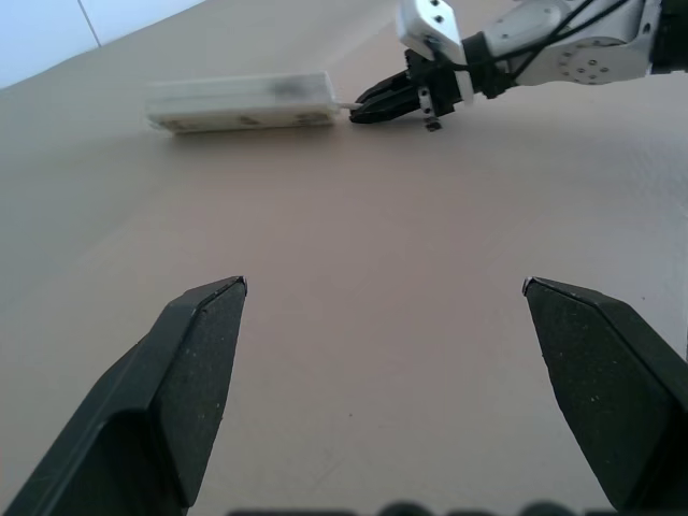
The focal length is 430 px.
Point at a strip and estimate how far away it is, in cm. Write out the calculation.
Pixel: (242, 102)
Edge pixels: (145, 109), (335, 98)
Apparent size = sqrt((335 - 145)^2 + (109 - 98)^2) = 190 px
True size ≈ 19.2 cm
Distance from the camera = focal length * true size / apparent size = 430 * 19.2 / 190 = 43.5 cm
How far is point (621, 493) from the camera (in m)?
0.068
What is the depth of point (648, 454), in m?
0.063
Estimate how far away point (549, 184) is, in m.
0.348
